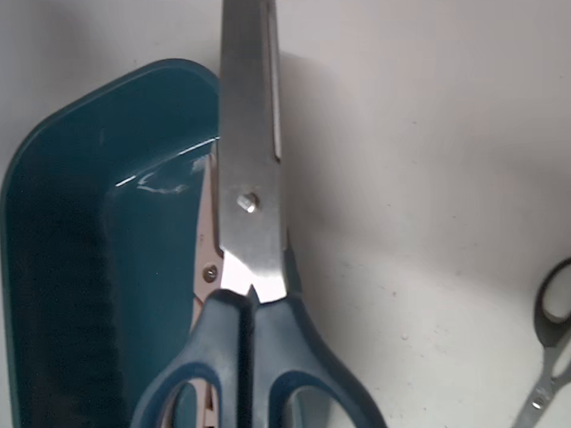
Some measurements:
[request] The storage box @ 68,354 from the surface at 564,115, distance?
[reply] about 13.1 in
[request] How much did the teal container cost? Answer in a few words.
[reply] Can't tell from the photo.
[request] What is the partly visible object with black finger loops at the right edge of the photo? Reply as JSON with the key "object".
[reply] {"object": "scissors"}
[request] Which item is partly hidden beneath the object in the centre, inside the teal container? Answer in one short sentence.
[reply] A pinkish metal tool with a screw is partly hidden beneath the scissors, inside the teal container.
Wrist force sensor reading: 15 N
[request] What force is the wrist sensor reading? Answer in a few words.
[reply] 15 N
